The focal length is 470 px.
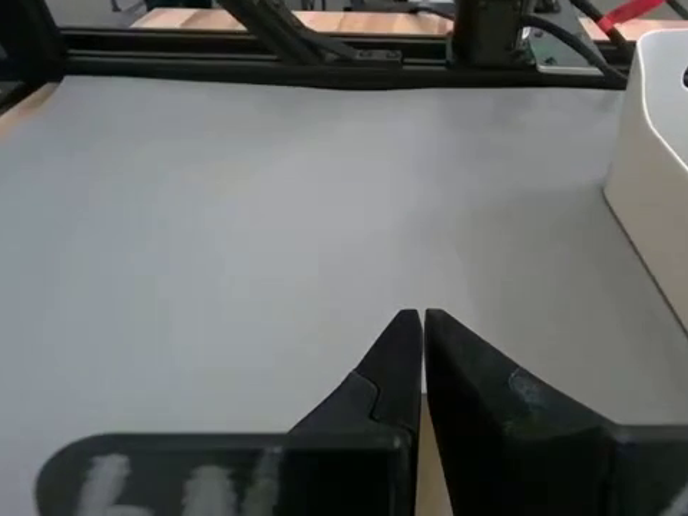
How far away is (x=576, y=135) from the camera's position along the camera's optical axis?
0.297 meters

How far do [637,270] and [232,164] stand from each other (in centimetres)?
23.7

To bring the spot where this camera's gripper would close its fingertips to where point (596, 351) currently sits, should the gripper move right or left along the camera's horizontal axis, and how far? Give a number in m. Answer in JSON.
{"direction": "right", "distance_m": 0.085}

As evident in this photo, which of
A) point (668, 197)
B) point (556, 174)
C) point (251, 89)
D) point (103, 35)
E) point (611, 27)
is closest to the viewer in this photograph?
point (668, 197)

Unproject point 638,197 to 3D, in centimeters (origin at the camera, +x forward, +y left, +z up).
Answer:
(21.1, -14.1, 2.9)

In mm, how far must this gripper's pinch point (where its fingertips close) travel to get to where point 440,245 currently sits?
131

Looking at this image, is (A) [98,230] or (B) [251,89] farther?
(B) [251,89]

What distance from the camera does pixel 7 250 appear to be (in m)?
0.255

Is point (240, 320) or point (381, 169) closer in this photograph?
point (240, 320)

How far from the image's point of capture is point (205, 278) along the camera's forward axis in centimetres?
22.9

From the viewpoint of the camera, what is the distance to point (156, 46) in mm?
409

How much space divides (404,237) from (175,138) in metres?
0.184

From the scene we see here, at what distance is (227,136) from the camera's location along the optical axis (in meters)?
0.323

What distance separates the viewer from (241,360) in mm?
195

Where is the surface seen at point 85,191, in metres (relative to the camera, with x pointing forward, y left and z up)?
(0.288, 0.154, 0.040)

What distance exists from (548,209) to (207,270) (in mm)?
182

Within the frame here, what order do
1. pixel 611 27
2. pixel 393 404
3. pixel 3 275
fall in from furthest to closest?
pixel 611 27 > pixel 3 275 > pixel 393 404

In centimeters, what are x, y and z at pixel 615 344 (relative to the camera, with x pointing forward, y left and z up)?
(18.4, -11.3, -3.6)

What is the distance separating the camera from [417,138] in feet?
1.006

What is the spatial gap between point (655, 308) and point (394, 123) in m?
0.201

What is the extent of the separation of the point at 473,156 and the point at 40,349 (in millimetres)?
248

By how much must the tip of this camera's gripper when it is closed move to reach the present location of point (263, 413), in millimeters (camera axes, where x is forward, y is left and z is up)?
(69, 49, -40)

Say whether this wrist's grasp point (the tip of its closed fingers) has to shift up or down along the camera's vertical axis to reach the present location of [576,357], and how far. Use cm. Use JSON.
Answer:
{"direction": "down", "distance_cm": 2.3}

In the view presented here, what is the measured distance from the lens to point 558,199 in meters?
0.252

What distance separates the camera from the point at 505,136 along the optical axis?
30.1 cm

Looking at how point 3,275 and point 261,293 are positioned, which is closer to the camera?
point 261,293

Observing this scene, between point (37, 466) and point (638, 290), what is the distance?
0.824ft
